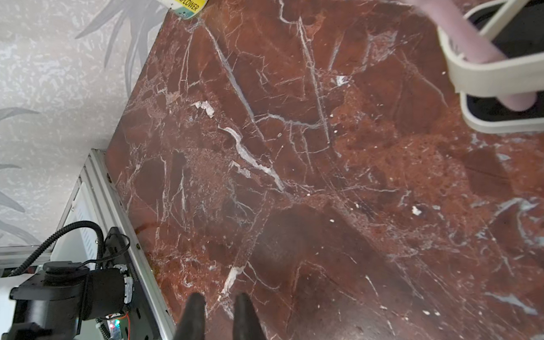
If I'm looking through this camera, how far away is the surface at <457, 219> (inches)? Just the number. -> 9.1
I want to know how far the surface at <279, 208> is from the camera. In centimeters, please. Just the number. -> 30.6
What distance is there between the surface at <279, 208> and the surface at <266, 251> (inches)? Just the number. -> 1.7
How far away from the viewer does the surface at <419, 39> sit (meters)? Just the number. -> 0.254
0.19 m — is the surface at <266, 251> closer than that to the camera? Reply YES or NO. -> NO.
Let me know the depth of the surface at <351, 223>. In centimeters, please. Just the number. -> 26.7
